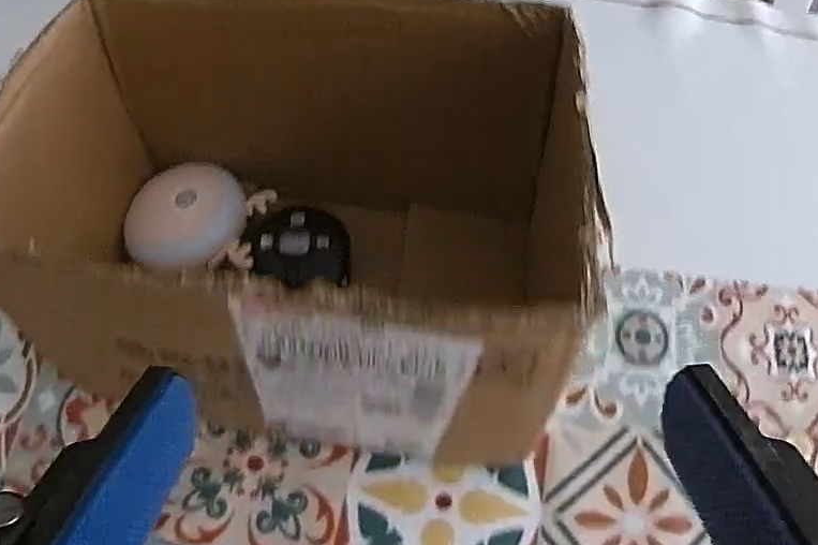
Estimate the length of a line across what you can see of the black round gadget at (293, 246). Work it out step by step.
Physical size ≈ 5.8 cm
Endpoints: (240, 246), (351, 246)
Size in pixels = 351 − 240 = 111 px
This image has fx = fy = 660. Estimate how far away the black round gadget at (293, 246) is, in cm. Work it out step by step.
Distance = focal length × physical size ÷ size in pixels = 660 × 5.8 ÷ 111 = 34.5 cm
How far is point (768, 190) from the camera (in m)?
0.40
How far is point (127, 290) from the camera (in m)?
0.19
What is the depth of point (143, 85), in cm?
32.2
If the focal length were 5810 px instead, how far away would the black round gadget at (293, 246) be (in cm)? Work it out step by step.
Distance = focal length × physical size ÷ size in pixels = 5810 × 5.8 ÷ 111 = 303.6 cm
